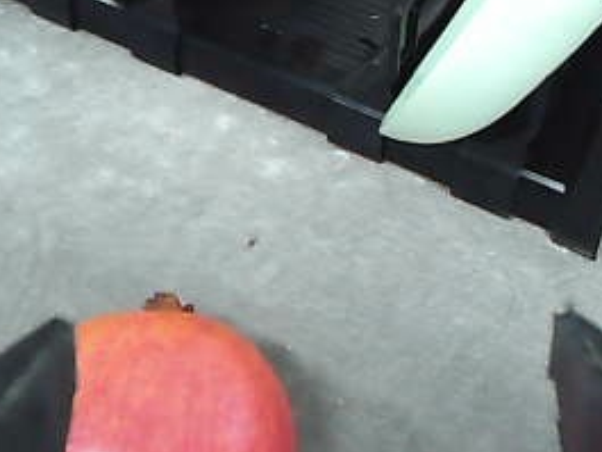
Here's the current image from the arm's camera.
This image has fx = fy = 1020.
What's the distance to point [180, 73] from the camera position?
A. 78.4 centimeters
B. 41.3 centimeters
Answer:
B. 41.3 centimeters
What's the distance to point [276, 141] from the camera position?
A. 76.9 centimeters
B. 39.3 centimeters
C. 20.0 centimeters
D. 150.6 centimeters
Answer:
B. 39.3 centimeters
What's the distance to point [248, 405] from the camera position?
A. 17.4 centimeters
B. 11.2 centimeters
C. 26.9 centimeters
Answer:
C. 26.9 centimeters
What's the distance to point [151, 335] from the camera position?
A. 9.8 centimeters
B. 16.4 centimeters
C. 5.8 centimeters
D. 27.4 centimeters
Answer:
D. 27.4 centimeters
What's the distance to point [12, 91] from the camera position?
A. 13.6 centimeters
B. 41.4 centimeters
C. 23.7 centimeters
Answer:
B. 41.4 centimeters
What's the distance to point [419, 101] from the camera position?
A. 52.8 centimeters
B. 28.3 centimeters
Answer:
B. 28.3 centimeters
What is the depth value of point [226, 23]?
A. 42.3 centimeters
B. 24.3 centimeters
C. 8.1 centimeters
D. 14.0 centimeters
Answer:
A. 42.3 centimeters
